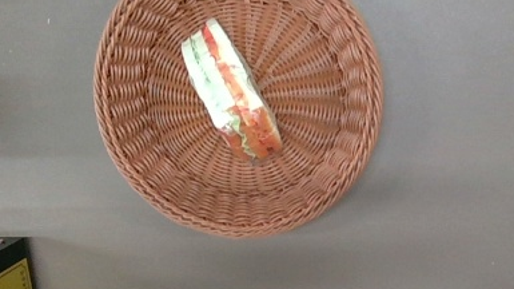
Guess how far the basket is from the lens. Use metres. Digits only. 0.567
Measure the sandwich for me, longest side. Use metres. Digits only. 0.148
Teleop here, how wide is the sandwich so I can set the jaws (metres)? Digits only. 0.050
